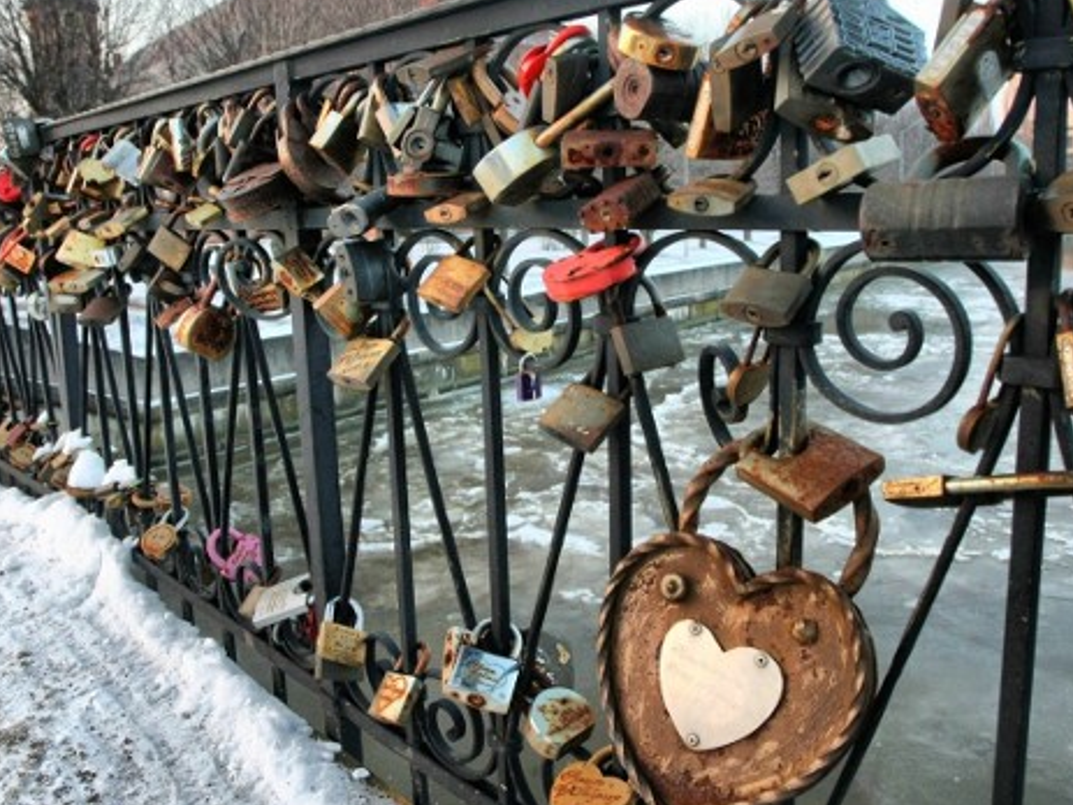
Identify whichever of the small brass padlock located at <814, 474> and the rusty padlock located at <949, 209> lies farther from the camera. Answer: small brass padlock
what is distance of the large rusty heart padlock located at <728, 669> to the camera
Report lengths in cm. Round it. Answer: 67
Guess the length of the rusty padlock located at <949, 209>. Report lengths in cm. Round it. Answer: 8
